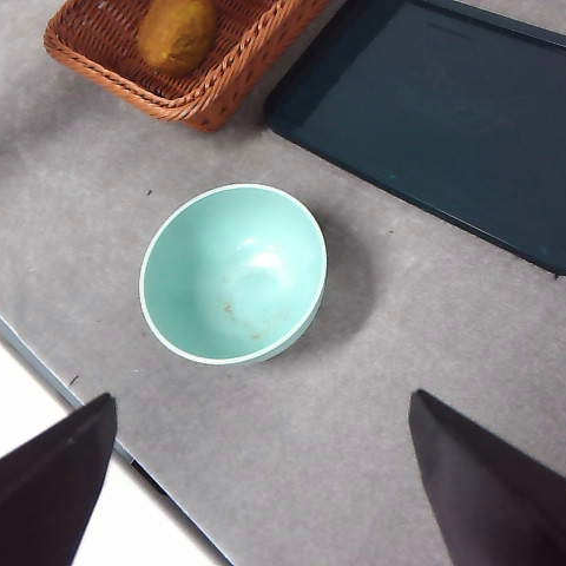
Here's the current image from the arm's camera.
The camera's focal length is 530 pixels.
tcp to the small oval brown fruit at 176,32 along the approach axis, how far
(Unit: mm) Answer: 364 mm
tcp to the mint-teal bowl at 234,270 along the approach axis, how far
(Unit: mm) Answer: 253 mm
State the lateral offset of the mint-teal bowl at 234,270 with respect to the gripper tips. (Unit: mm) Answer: left by 21 mm
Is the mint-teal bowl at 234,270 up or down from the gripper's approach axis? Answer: down
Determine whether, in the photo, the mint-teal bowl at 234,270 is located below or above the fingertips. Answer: above
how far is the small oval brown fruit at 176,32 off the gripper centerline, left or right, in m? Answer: left by 0.069 m
